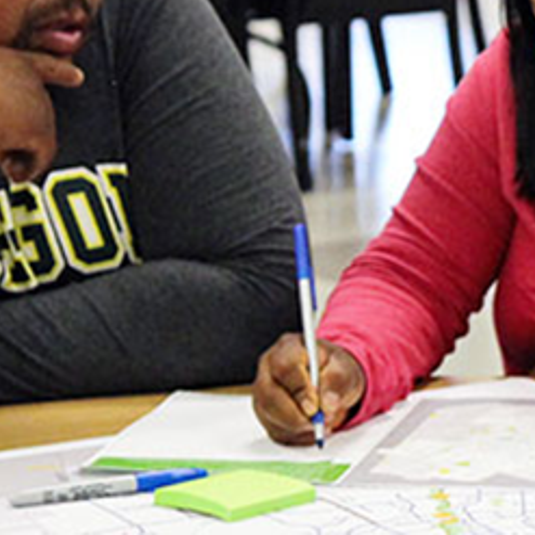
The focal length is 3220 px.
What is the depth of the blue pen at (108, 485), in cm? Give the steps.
Edges: (10, 499), (207, 474)
True size across the view ≈ 14.4 cm
Size in the image = √((207 - 10)² + (499 - 474)²) = 199 px
Depth = focal length × true size / size in the image = 3220 × 14.4 / 199 = 233.0 cm
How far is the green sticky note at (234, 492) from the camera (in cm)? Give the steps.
Edges: (161, 507), (312, 484)
True size across the view ≈ 10.9 cm
Size in the image = √((312 - 161)² + (507 - 484)²) = 153 px
Depth = focal length × true size / size in the image = 3220 × 10.9 / 153 = 229.4 cm
